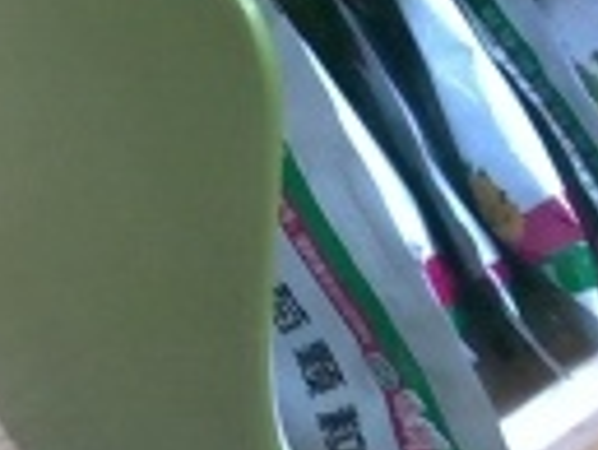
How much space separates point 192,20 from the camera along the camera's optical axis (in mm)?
99

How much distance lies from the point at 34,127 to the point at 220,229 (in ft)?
0.13

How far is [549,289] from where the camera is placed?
0.487 ft

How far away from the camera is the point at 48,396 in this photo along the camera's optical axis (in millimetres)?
173

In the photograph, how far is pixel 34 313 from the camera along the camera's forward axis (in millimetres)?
161

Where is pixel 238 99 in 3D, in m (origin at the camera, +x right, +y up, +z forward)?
(-0.006, 0.012, 0.098)

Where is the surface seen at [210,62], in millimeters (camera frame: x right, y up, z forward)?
(-9, 16, 99)

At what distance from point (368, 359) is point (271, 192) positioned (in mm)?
36

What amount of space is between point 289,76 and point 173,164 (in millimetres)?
24

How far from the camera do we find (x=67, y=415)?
16.8 centimetres

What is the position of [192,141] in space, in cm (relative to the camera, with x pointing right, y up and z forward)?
(-1.2, 0.9, 10.7)

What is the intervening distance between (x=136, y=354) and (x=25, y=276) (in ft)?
0.10

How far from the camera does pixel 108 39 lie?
4.40 inches

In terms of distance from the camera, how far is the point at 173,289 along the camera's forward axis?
12.3 centimetres

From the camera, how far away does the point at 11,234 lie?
0.16m

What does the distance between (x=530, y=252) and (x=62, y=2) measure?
0.07 metres

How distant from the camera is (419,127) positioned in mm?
150
